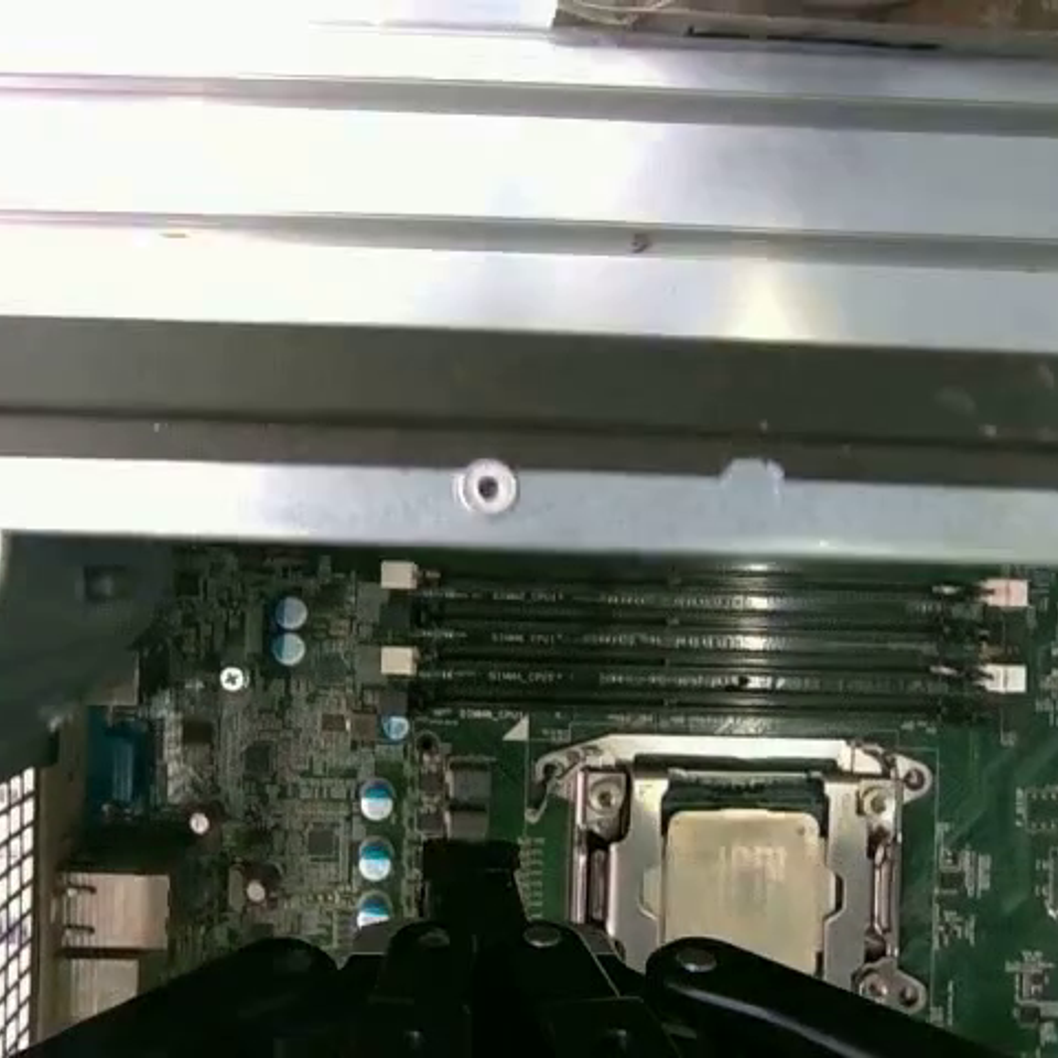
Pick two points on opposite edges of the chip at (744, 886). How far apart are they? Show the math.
Physical span: about 4.2 cm
Endpoints: (663, 880), (827, 894)
Apparent span = sqrt((827 - 663)^2 + (894 - 880)^2) = 165 px
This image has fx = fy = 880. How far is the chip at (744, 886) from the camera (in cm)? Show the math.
Distance from the camera = focal length * physical span / apparent span = 880 * 4.2 / 165 = 22.4 cm
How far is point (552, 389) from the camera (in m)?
0.074
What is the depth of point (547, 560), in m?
0.223
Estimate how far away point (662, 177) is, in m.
0.253
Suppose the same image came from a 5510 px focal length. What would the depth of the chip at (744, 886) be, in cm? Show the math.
Distance from the camera = focal length * physical span / apparent span = 5510 * 4.2 / 165 = 140.3 cm
